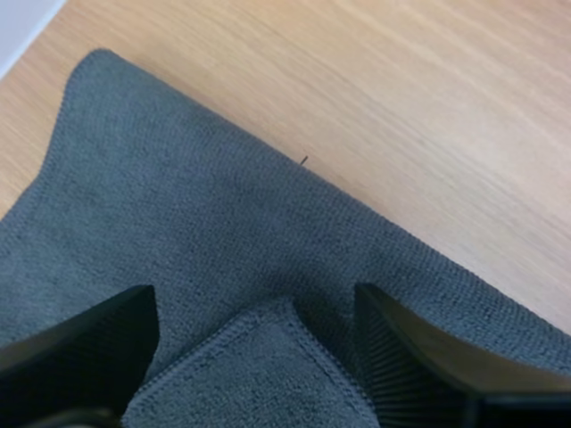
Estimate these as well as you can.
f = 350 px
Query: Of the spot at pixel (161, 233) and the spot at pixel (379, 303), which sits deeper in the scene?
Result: the spot at pixel (161, 233)
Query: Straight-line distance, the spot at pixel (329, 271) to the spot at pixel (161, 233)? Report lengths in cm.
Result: 7.1 cm
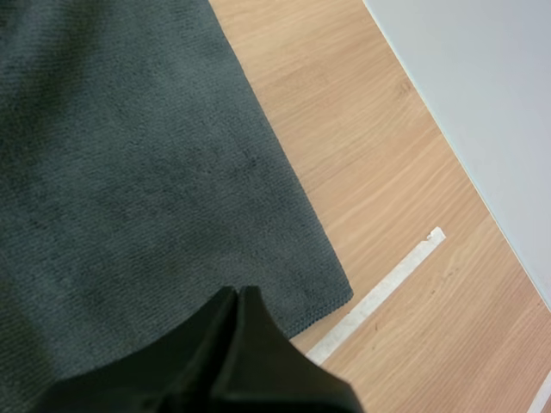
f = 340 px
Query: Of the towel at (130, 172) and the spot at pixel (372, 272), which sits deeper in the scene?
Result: the spot at pixel (372, 272)
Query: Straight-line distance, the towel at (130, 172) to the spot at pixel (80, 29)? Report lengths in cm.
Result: 8.0 cm
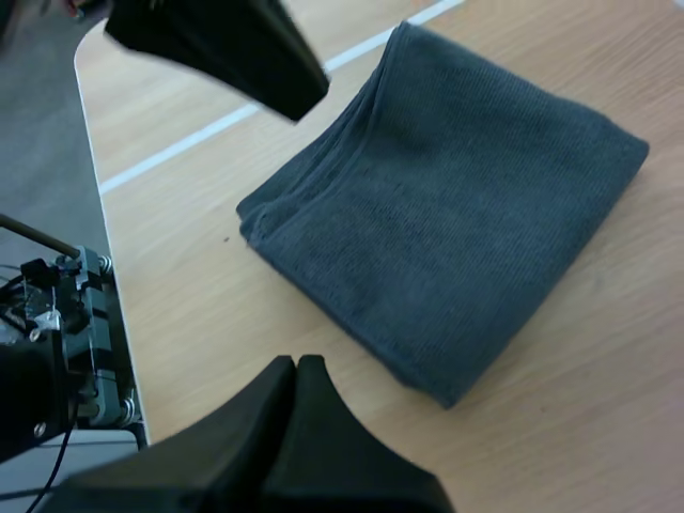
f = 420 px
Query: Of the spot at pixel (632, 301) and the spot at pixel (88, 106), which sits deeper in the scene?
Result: the spot at pixel (88, 106)
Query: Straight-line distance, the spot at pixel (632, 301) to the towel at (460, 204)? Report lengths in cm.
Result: 10.7 cm
